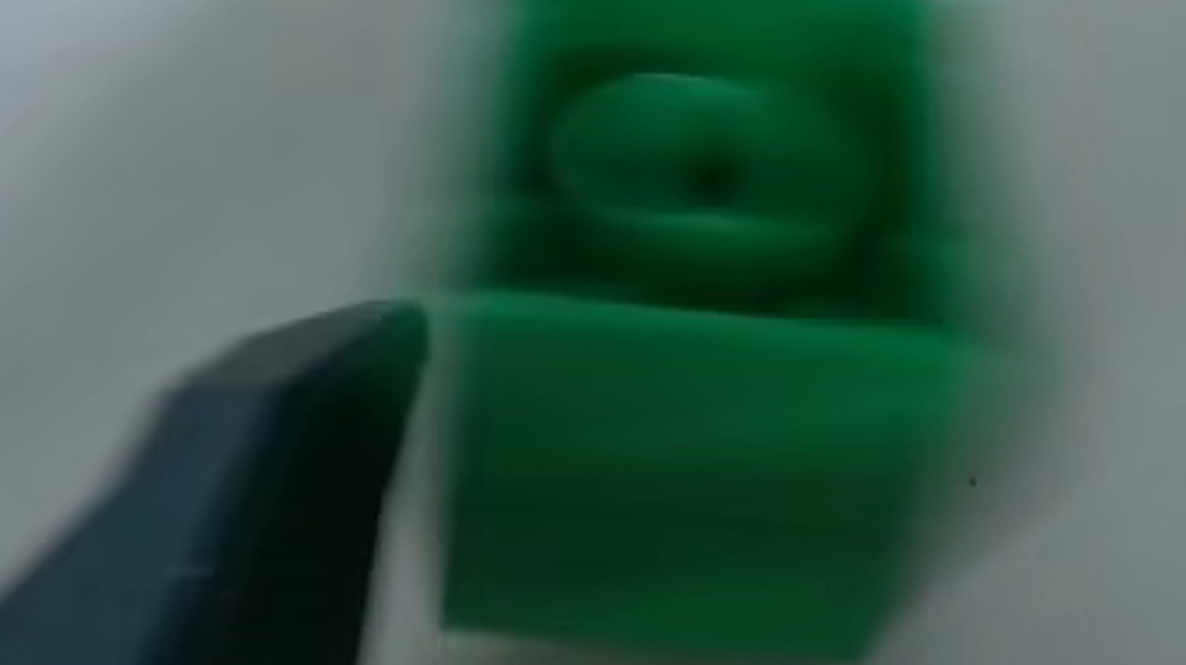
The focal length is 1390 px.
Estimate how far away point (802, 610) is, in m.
0.102
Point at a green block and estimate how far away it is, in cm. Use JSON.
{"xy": [722, 358], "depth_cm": 8.8}
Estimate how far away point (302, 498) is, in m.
0.075
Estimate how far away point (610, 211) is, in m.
0.098
